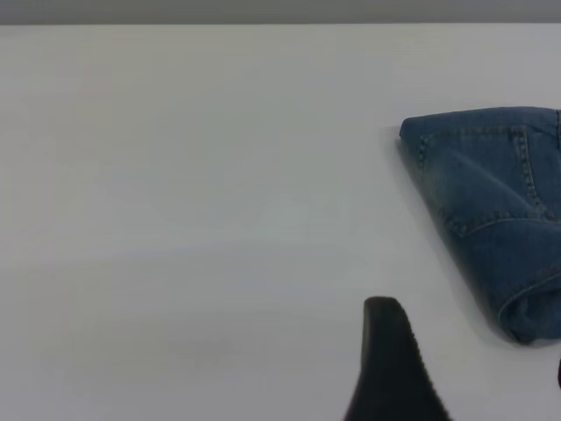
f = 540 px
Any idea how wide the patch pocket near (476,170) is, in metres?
0.110 m
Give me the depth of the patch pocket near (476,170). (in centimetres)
54.9 cm
